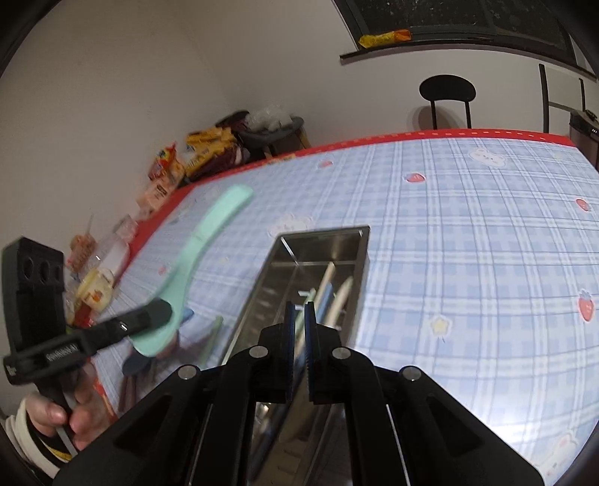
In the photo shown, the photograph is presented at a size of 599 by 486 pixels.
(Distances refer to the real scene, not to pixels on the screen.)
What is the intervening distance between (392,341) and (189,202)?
641 millimetres

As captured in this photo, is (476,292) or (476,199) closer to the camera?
(476,292)

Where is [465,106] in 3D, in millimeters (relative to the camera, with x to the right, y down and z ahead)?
(660, -561, 591)

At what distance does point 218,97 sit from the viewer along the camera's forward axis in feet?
3.700

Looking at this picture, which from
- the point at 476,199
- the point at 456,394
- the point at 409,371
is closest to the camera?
the point at 409,371

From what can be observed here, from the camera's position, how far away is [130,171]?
2.523ft

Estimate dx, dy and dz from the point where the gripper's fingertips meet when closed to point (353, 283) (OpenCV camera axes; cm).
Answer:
(3.9, -1.1, 3.1)

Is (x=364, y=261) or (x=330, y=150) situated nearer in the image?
(x=364, y=261)

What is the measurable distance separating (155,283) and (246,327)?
0.998ft

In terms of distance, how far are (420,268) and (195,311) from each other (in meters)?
0.268

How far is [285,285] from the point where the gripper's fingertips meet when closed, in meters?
0.105

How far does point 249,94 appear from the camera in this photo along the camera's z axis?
1.099 metres

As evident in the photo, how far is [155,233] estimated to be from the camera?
0.591 meters

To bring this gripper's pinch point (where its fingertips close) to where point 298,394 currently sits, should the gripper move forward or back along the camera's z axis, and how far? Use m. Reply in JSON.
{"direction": "forward", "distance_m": 0.022}

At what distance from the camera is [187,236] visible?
1.498 feet

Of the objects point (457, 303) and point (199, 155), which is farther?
point (199, 155)

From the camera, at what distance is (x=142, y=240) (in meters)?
0.617

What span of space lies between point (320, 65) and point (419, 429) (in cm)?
126.0

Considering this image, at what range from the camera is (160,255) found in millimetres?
457

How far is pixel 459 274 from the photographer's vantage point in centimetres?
16.2

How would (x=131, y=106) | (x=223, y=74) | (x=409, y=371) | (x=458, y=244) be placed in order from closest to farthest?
1. (x=409, y=371)
2. (x=458, y=244)
3. (x=131, y=106)
4. (x=223, y=74)

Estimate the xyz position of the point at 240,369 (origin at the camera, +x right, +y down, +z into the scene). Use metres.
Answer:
(-0.019, 0.041, 0.069)

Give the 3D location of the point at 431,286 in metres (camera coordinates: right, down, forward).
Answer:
(0.113, 0.032, 0.170)

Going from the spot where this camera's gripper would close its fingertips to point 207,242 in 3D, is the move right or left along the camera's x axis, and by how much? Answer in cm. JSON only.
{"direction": "left", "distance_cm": 5.8}

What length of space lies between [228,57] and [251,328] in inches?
56.36

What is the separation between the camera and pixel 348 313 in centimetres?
14.7

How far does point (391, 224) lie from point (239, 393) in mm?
226
